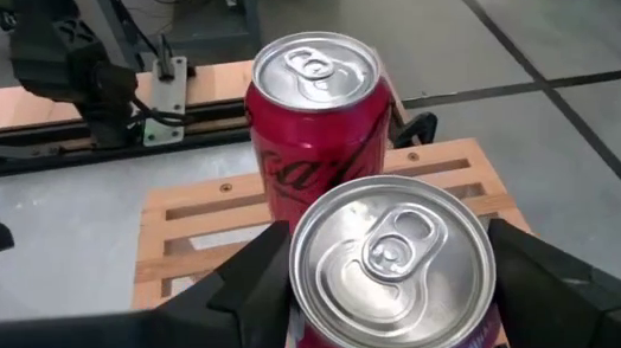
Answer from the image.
Distance of the canned beverage @ column 396, row 319 from the gripper fingertips?
=> 2.3 cm.
